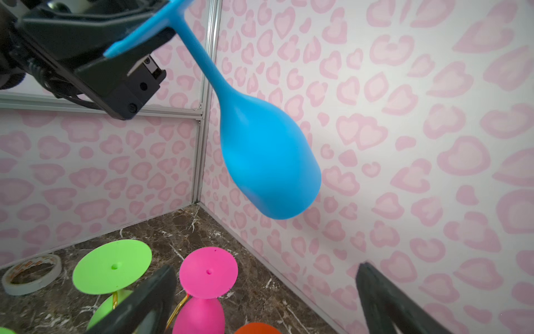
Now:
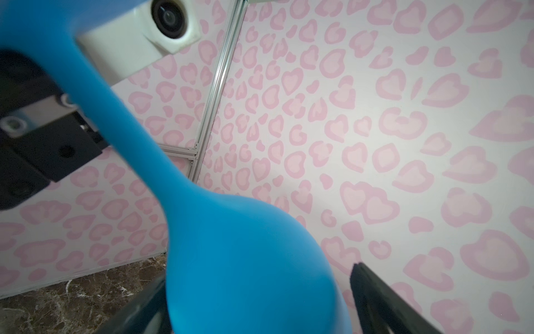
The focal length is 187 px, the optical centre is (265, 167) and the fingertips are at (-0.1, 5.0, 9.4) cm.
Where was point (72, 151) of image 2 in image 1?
[146, 86]
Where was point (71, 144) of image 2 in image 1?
[145, 82]
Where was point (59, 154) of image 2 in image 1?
[140, 88]
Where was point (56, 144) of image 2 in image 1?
[138, 82]
